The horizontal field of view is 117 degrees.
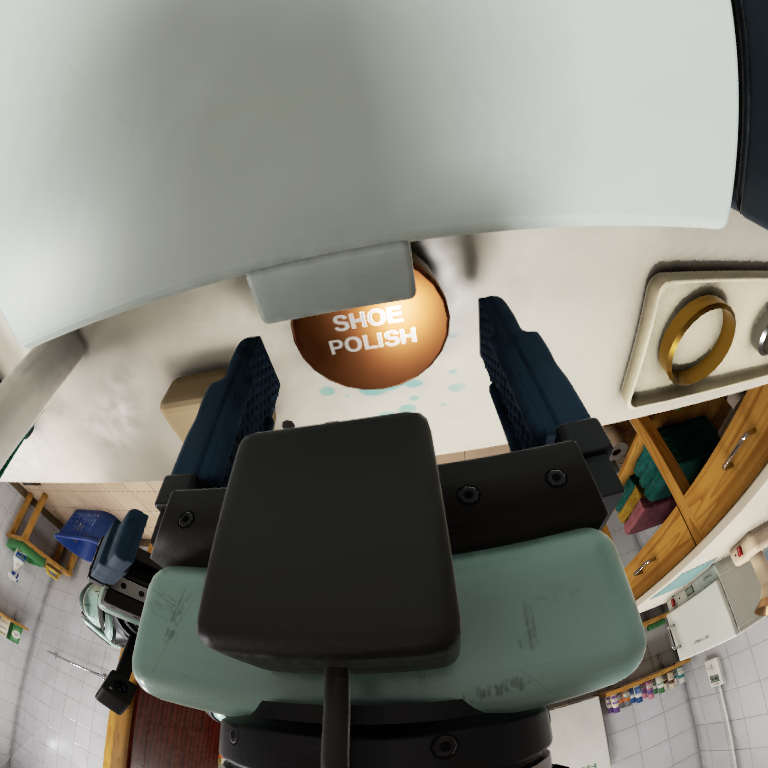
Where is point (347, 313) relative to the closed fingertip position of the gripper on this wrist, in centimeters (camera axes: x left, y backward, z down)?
(1.1, -0.6, -1.4)

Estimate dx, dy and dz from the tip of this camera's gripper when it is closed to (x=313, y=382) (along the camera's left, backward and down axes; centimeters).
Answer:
(3.6, -5.9, 1.6)

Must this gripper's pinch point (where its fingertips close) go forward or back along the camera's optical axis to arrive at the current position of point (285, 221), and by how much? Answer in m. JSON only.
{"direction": "back", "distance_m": 0.083}

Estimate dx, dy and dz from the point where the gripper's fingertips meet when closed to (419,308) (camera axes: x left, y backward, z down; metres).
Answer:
(-0.021, -0.006, -0.016)

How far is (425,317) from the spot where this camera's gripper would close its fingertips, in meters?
0.028

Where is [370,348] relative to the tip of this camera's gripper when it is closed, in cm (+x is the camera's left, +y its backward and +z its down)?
(0.1, -1.8, 0.1)

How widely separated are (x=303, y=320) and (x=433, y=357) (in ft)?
0.210

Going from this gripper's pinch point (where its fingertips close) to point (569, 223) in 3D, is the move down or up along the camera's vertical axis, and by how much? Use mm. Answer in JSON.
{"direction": "up", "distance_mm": 21}

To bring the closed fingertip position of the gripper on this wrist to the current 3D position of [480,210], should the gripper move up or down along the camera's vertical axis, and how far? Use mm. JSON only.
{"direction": "up", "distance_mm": 20}

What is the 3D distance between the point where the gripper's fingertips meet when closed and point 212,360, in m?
0.105

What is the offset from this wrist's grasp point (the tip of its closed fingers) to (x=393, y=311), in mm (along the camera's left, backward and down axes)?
(-9, -6, -15)

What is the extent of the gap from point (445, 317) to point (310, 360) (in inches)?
2.65

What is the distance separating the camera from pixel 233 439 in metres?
0.109

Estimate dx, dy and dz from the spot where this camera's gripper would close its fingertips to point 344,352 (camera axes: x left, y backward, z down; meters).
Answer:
(0.014, -0.019, 0.002)

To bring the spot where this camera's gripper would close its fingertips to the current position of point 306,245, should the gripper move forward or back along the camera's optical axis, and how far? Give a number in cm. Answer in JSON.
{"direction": "back", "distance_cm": 7.9}

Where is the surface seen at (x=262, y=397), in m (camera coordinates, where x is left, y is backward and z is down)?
(0.048, -0.144, 0.005)

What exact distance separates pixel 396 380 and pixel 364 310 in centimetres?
4.3

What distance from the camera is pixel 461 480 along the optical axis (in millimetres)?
70

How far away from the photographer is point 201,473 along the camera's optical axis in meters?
0.096

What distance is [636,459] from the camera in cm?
101.4
